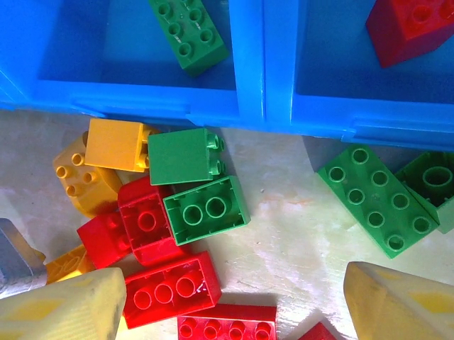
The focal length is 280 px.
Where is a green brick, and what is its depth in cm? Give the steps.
Location: (188, 32)
Opposite edges: (168, 40), (210, 19)
Apparent size = sqrt((210 - 168)^2 + (40 - 19)^2) = 47 px
Actual size: about 3.1 cm
Distance = focal length * actual size / apparent size = 280 * 3.1 / 47 = 18.5 cm
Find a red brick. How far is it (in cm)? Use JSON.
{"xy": [412, 25], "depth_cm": 13.2}
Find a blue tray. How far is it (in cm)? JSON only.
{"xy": [247, 63], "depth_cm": 10.7}
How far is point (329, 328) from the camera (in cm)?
17.6
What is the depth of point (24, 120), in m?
0.235
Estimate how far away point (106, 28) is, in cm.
21.5
